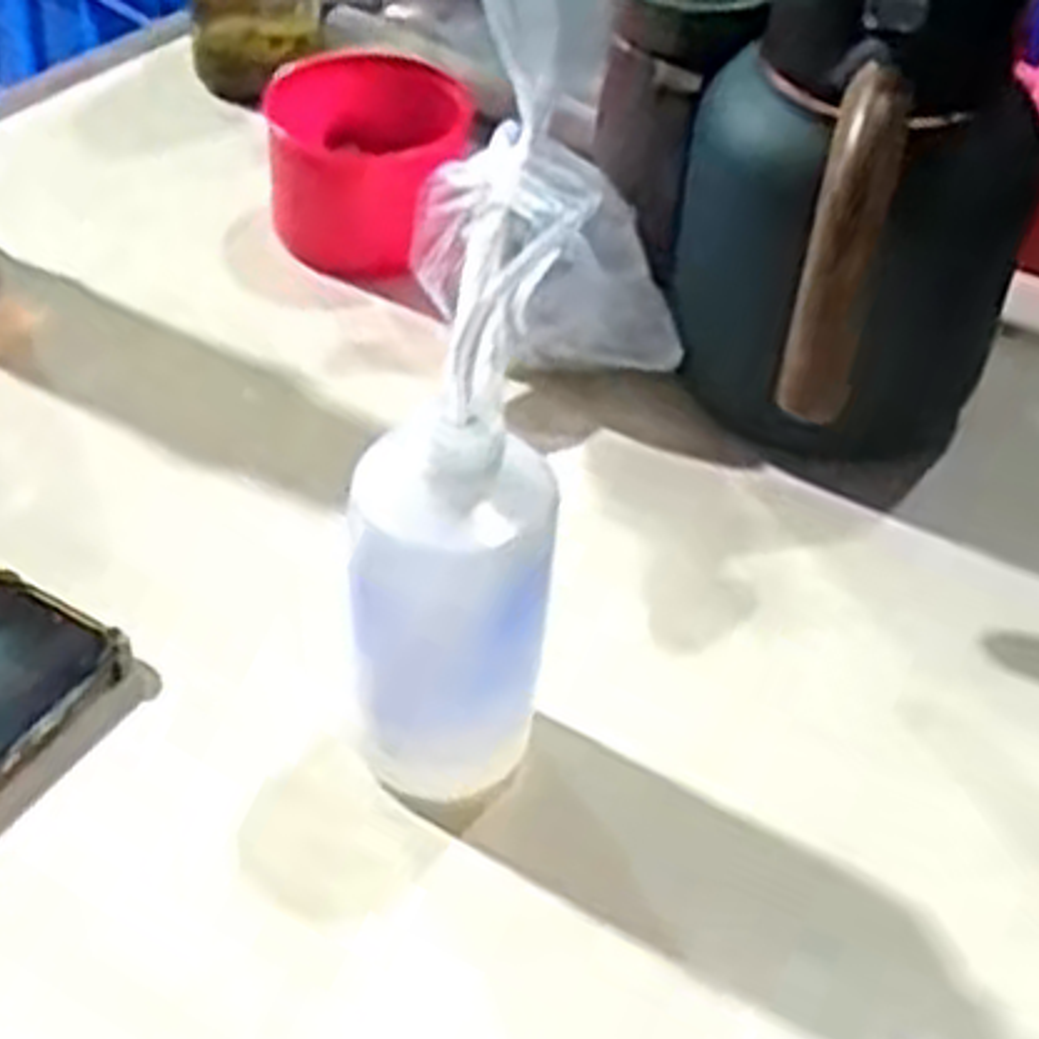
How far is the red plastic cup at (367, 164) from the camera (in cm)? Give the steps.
Opposite edges: (367, 49), (367, 281)
Physical span ≈ 12.1 cm
Span in pixels = 281 - 49 = 232 px
Focal length ≈ 1690 px
Distance from the camera = focal length * physical span / span in pixels = 1690 * 12.1 / 232 = 88.1 cm
